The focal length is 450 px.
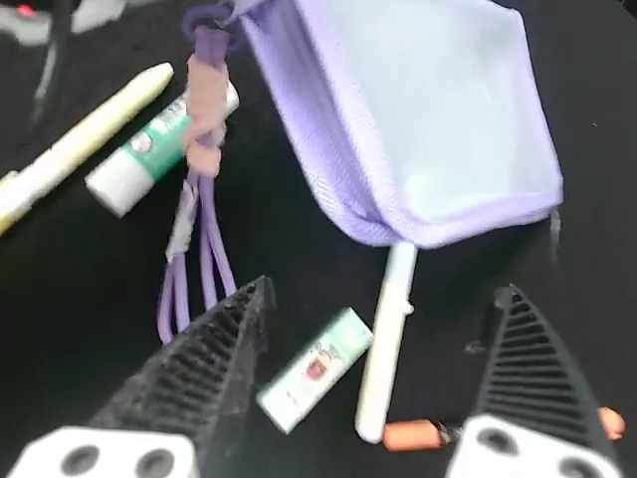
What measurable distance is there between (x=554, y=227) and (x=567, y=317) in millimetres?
54

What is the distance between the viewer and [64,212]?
20.4cm

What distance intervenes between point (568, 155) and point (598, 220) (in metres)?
0.046

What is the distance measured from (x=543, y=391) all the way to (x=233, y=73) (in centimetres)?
21.6

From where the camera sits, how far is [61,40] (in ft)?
0.734

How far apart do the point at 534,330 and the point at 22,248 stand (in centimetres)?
20.0

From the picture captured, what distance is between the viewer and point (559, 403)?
84mm

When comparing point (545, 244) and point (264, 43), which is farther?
point (545, 244)

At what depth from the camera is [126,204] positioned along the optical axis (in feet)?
0.662

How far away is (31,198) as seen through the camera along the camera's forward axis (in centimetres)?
19.2

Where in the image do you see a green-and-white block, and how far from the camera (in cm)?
(314, 370), 20.3 cm

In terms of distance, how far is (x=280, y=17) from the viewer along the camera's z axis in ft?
0.500

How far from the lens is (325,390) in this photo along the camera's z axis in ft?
0.705

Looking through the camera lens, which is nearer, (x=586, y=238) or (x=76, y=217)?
(x=76, y=217)

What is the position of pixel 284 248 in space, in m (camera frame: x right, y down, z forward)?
(-0.015, 0.007, 0.227)

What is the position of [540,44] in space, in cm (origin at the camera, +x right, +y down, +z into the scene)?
(15.9, -13.3, 31.5)

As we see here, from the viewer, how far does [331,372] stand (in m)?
0.209

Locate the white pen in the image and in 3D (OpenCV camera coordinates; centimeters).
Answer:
(391, 335), at (3.8, 4.9, 22.1)

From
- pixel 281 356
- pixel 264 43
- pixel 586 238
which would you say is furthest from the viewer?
pixel 586 238
